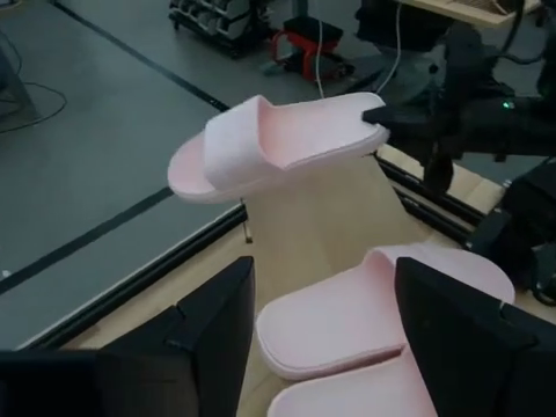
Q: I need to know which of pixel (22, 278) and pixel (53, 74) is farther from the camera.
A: The more distant is pixel (53, 74).
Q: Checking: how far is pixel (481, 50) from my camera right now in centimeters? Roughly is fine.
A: About 31 cm.
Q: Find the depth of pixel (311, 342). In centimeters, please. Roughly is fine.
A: 32 cm.
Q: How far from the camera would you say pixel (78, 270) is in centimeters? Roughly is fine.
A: 160 cm.
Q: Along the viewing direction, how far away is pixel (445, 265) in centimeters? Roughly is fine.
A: About 35 cm from the camera.
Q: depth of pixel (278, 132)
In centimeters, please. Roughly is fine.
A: Approximately 40 cm.
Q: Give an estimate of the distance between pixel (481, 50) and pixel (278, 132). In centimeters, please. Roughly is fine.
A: The distance is about 20 cm.
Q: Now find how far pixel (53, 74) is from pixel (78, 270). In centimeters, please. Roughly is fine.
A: I get 195 cm.
